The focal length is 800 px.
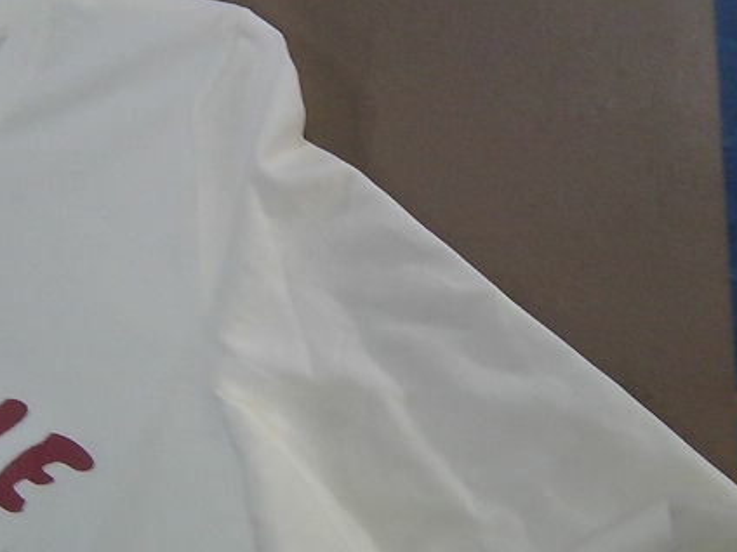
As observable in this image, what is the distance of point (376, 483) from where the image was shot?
312 mm

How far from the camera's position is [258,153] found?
0.351 meters

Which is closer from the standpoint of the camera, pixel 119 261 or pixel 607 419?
pixel 607 419

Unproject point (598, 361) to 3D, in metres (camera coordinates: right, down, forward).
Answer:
(0.085, 0.032, 0.302)

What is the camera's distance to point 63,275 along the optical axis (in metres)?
0.364

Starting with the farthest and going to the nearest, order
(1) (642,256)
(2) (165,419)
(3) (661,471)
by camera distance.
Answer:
(2) (165,419) → (1) (642,256) → (3) (661,471)

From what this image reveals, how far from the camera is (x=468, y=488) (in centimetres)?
30.2

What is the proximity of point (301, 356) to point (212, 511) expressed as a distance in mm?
74

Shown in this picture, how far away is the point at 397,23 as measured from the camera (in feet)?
1.136

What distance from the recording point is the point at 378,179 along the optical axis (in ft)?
1.104

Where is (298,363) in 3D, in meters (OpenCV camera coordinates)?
(-0.029, 0.036, 0.327)

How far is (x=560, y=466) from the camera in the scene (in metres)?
0.294

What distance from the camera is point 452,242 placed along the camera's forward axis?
324 millimetres

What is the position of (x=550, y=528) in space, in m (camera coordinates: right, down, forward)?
(0.066, 0.092, 0.293)

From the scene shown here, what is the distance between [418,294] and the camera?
12.71 inches

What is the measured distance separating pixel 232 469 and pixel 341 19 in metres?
0.198

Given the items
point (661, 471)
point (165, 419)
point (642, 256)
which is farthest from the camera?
point (165, 419)

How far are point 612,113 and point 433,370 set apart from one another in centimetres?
11.9

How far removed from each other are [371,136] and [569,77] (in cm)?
8.1

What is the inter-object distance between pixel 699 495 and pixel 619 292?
0.076 meters

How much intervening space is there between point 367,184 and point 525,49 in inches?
3.22

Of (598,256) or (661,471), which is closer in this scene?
(661,471)
